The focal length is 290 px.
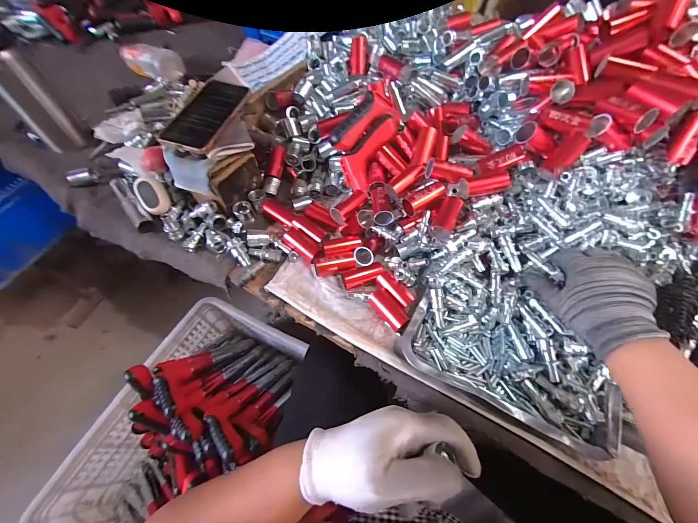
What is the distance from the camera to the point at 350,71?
0.56 metres

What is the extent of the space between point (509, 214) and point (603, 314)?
0.572 ft

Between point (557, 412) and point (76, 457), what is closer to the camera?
point (557, 412)

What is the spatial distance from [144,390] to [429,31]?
3.236ft

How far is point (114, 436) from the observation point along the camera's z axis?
0.68 m

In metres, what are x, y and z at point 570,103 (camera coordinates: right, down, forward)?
(0.319, -0.228, 0.422)

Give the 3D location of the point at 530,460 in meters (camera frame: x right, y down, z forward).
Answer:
(0.219, 0.240, 0.353)

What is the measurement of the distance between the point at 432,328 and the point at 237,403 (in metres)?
0.50

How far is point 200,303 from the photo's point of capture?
0.78 meters

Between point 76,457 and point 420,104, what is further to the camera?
point 76,457

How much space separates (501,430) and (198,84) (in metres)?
0.69

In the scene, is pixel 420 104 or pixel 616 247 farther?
pixel 420 104

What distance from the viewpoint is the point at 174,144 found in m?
0.42

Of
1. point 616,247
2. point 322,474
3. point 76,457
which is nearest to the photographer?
point 322,474

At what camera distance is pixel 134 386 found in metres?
0.64

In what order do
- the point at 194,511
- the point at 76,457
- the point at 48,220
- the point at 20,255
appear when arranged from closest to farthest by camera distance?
the point at 194,511 < the point at 76,457 < the point at 20,255 < the point at 48,220

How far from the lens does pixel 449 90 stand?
568 millimetres

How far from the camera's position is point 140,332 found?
4.093 ft

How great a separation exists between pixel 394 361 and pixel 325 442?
0.543 ft

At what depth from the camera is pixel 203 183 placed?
1.434 feet

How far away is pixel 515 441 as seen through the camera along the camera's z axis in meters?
0.36

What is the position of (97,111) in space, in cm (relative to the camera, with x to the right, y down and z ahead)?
(-56.0, -33.5, 65.3)

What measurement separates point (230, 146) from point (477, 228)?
386 millimetres
